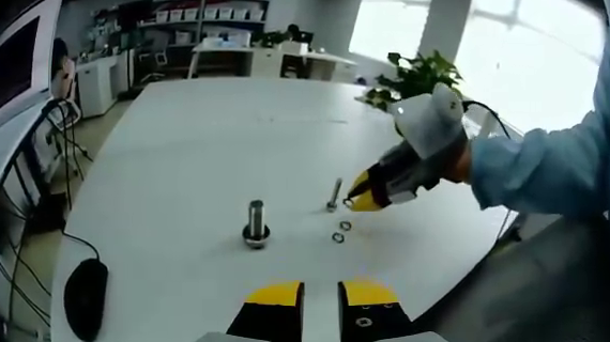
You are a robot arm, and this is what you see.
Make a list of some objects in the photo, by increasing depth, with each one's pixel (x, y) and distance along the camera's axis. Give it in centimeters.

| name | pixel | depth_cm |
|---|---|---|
| large metal bolt | [255, 234] | 27.5 |
| green potted plant | [420, 75] | 85.9 |
| white desk | [261, 62] | 258.0 |
| green potted plant | [271, 39] | 287.1 |
| white storage bin | [174, 15] | 311.2 |
| white storage bin | [210, 13] | 343.5 |
| white storage bin | [225, 13] | 357.2 |
| white storage bin | [240, 14] | 372.0 |

